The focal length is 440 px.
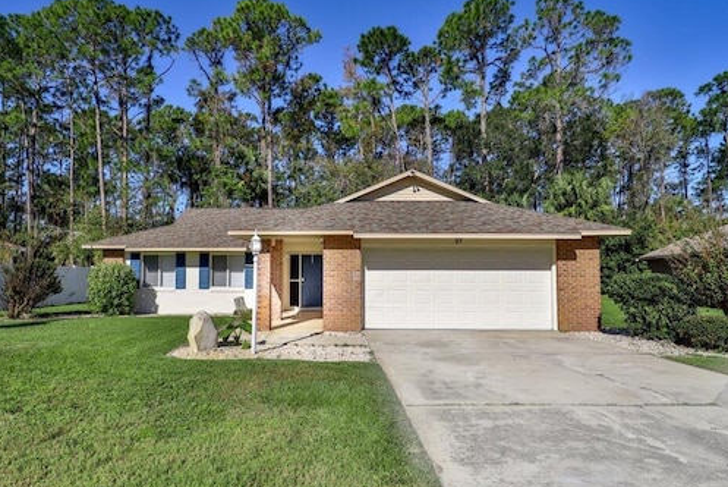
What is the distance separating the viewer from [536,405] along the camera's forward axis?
17.5 feet

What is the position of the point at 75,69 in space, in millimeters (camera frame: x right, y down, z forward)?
(-17007, -10282, 26656)

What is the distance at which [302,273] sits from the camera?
16220mm

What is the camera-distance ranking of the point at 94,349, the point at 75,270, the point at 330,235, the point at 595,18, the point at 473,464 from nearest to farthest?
the point at 473,464 → the point at 94,349 → the point at 330,235 → the point at 75,270 → the point at 595,18

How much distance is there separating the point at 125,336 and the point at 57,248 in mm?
17149

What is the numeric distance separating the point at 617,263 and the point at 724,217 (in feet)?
37.6

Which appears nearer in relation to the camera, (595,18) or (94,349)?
(94,349)

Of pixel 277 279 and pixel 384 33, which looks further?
pixel 384 33

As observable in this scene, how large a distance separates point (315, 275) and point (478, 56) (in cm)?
1840

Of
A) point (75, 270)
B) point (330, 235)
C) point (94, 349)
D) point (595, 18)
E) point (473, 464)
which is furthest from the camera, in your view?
point (595, 18)

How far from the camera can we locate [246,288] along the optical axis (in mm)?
15607

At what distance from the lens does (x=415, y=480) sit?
11.2ft

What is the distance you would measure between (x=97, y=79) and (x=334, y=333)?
24.9m

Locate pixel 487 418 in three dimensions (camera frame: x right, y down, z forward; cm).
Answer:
(136, 193, 488)

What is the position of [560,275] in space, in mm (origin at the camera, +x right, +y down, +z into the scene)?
(5055, 804, 11185)

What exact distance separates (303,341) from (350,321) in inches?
63.0

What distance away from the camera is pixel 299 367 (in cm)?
719

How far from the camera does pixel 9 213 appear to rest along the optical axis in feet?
113

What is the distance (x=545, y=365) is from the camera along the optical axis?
7414 millimetres

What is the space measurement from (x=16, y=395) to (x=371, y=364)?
478cm

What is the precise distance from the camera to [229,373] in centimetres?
682

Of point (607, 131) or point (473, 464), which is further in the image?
point (607, 131)

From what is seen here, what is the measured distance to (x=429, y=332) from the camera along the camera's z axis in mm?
11022
